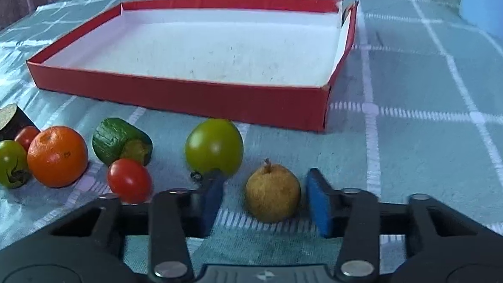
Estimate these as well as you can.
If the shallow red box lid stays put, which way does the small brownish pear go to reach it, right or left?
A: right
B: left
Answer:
B
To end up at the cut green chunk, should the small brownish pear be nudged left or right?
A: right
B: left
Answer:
B
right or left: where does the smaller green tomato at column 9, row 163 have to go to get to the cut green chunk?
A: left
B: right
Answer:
B
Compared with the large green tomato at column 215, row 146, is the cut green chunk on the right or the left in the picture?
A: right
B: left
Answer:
B
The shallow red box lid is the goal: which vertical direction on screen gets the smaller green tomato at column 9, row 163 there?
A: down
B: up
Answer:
B
